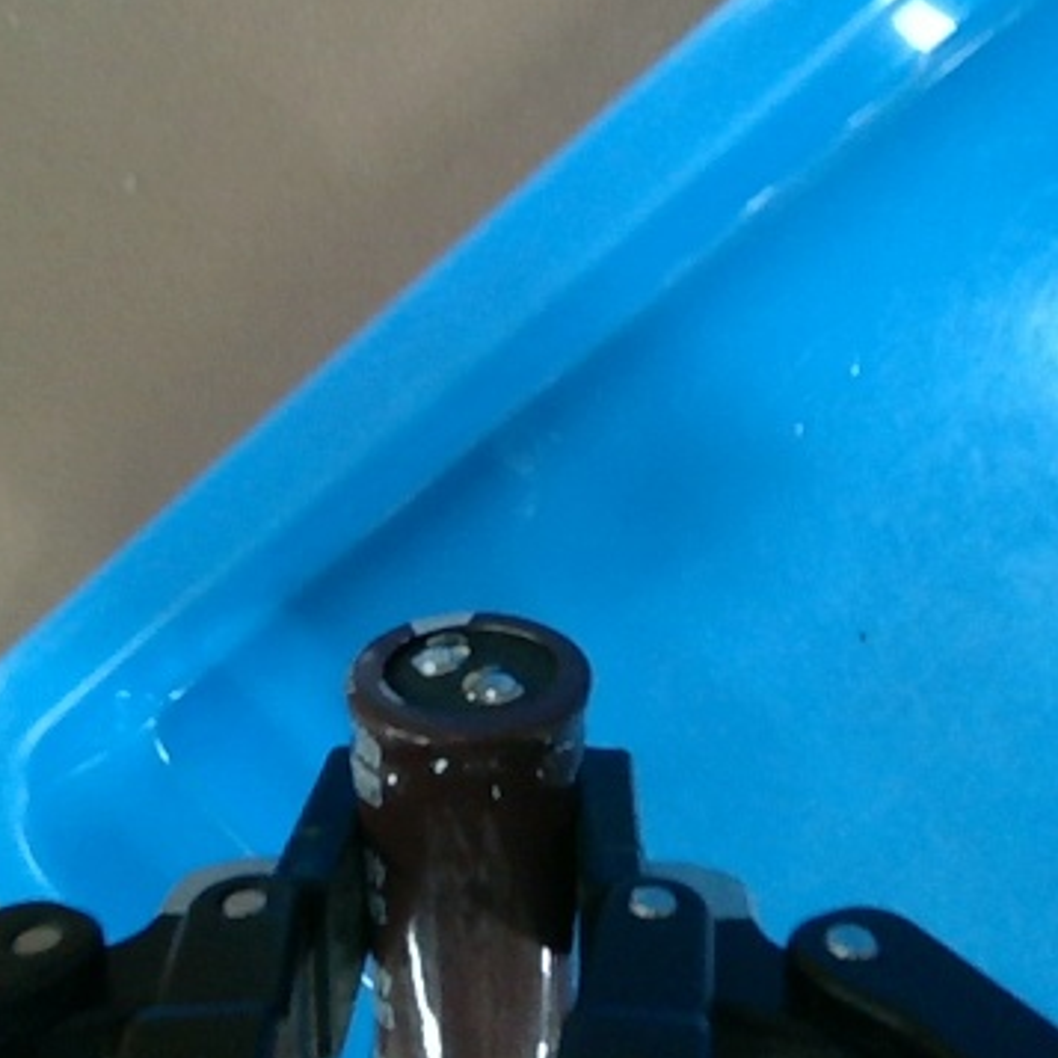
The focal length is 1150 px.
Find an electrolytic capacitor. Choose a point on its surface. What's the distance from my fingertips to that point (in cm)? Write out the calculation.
Where the fingertips would meet: at (476, 856), depth ≈ 16.4 cm
Electrolytic capacitor: at (469, 840), depth ≈ 12.5 cm
Ahead = object depth − fingertip depth = 12.5 − 16.4 = -3.9 cm
Right of the fingertips ≈ 0.2 cm
Down from the fingertips ≈ -1.7 cm
Total distance = √(ahead² + right² + down²) = √((-3.9)² + 0.2² + (-1.7)²) = 4.3 cm
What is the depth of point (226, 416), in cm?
19.8
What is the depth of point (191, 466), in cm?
20.2
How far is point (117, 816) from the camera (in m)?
0.206
